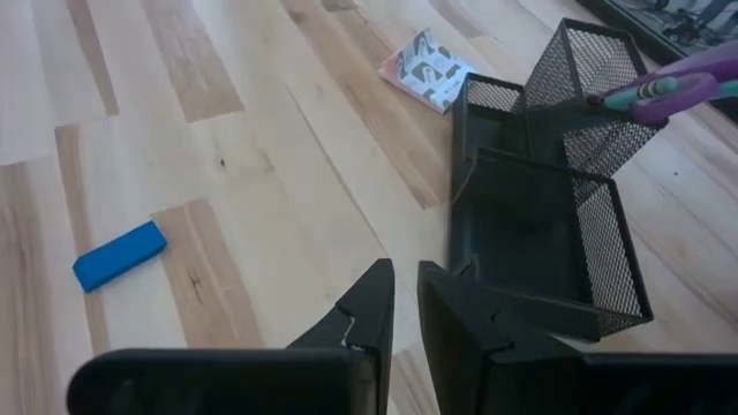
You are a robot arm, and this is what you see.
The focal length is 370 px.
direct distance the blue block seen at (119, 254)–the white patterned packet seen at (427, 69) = 300 mm
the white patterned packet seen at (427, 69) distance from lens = 365 mm
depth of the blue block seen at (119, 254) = 225 mm
